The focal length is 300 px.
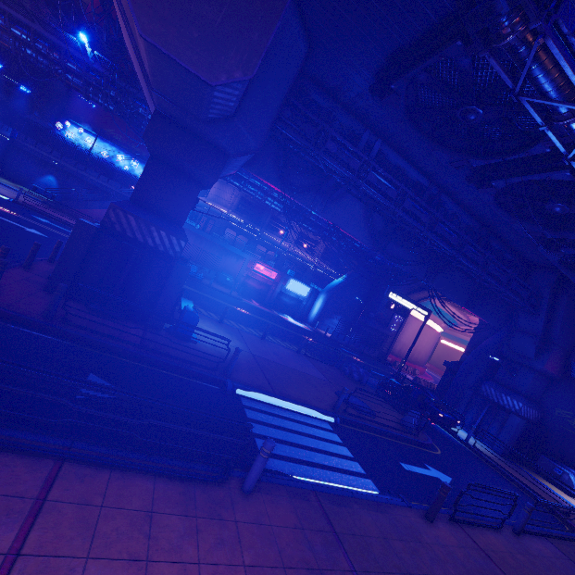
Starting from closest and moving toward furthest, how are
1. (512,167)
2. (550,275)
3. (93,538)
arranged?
(93,538) → (512,167) → (550,275)

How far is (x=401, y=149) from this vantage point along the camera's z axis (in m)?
15.4

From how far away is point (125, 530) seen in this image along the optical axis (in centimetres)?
397

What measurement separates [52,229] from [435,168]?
81.7ft

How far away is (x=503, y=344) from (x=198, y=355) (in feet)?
75.5

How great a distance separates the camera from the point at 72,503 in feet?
13.0

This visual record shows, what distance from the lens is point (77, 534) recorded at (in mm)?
3649

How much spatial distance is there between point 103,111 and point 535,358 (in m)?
54.6

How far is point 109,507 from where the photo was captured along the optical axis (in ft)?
13.6

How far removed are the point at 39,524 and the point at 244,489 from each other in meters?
3.18

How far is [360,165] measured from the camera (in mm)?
13912

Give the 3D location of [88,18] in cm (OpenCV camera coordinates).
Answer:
(-2534, -3425, 3795)

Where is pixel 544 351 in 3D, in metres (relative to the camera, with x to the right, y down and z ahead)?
(17.57, 4.37, 20.28)

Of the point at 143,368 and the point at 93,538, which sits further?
the point at 143,368

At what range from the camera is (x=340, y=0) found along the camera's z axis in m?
9.52

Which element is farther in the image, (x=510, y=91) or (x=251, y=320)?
(x=251, y=320)

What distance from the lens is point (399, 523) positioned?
706cm

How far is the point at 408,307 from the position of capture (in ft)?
81.5

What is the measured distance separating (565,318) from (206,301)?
24.7 metres

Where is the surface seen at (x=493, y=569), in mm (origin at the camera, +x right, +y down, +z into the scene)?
(4945, 6802, 7081)

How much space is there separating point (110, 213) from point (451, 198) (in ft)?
58.3

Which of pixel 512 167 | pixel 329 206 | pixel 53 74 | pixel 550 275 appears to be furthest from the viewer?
pixel 53 74

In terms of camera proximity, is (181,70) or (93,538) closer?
(93,538)
